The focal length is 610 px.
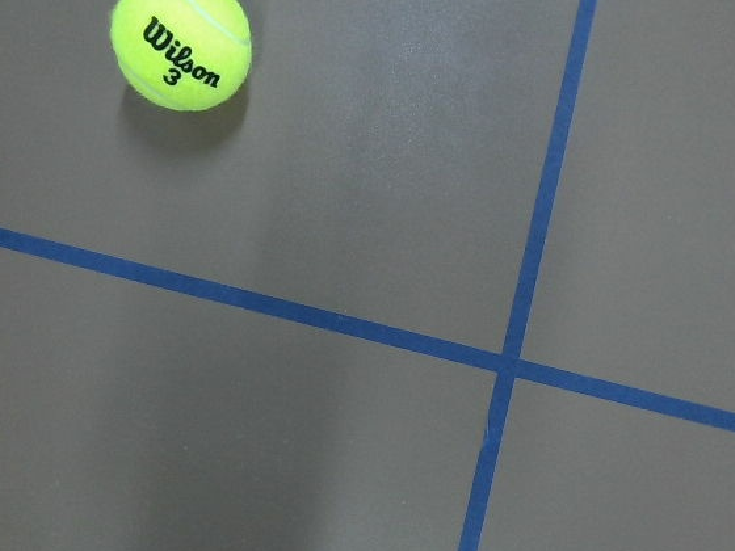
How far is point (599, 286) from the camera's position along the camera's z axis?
0.339m

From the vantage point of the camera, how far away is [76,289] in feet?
1.076

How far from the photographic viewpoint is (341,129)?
1.122 ft

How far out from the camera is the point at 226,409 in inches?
12.80

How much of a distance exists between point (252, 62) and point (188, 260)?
11.9cm

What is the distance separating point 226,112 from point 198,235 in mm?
72

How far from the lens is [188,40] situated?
0.926ft

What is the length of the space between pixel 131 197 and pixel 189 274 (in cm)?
5.4

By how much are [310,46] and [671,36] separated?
0.214 metres

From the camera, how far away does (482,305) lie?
0.335m

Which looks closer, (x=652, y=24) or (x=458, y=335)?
(x=458, y=335)

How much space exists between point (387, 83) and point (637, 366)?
0.212 meters

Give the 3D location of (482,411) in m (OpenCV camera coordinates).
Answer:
(0.062, 0.074, 0.330)

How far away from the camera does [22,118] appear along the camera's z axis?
336 millimetres

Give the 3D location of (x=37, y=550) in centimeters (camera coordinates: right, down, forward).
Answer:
(-17.0, 14.2, 31.5)

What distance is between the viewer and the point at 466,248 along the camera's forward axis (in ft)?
1.109

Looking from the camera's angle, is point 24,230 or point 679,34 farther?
point 679,34

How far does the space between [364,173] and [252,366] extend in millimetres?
123

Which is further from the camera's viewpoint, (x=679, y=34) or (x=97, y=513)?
(x=679, y=34)

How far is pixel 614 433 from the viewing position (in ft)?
1.087

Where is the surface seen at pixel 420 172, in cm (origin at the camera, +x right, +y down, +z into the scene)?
(3.0, -5.8, 34.1)
